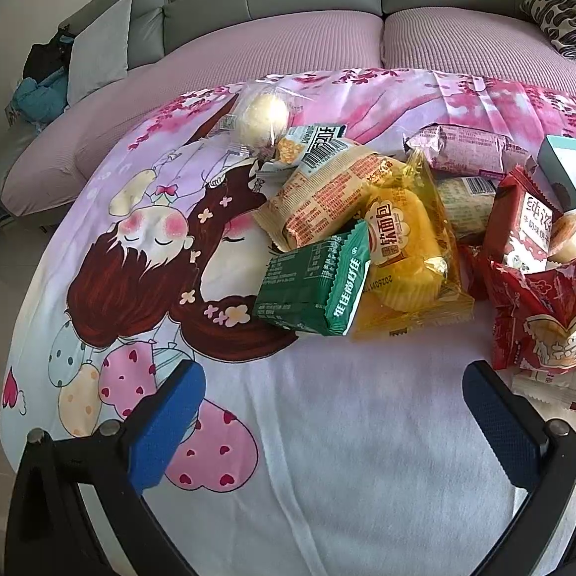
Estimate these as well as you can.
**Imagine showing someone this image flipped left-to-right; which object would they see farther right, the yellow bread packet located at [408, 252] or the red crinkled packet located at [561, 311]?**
the yellow bread packet

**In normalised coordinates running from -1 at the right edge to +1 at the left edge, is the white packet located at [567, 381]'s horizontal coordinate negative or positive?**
negative

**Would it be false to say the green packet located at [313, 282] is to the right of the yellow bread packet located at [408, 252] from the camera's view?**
yes

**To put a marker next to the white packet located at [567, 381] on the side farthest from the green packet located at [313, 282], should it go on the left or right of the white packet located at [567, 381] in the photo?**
right

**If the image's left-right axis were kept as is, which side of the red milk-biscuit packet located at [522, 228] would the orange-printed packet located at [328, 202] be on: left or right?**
left

